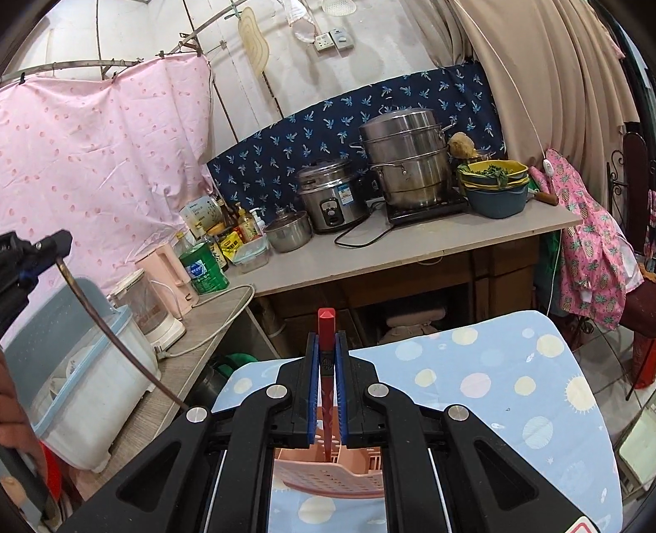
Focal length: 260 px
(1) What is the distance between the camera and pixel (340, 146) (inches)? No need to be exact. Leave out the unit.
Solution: 42
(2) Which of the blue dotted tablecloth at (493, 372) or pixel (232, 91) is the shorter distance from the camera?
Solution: blue dotted tablecloth at (493, 372)
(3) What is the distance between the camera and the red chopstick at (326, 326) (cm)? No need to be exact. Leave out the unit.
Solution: 10
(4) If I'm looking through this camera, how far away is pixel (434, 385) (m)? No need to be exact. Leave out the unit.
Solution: 0.34
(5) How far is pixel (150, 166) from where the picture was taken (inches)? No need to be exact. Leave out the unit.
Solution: 34
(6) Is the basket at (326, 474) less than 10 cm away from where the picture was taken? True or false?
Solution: false
